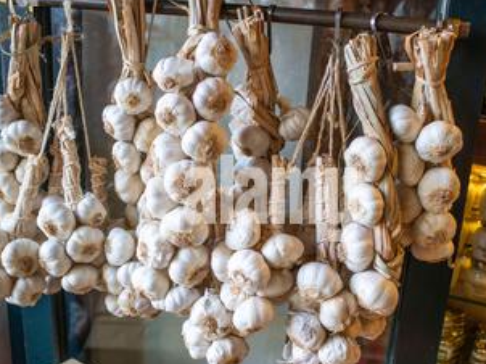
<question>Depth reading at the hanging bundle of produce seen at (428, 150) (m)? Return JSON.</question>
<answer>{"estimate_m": 1.45}</answer>
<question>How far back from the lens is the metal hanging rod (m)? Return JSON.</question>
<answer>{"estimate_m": 1.55}</answer>
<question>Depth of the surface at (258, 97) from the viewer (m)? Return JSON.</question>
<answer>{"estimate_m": 1.53}</answer>
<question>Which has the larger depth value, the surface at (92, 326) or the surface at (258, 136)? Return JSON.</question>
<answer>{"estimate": "surface at (92, 326)"}</answer>
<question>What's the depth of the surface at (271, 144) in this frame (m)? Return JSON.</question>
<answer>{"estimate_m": 1.56}</answer>
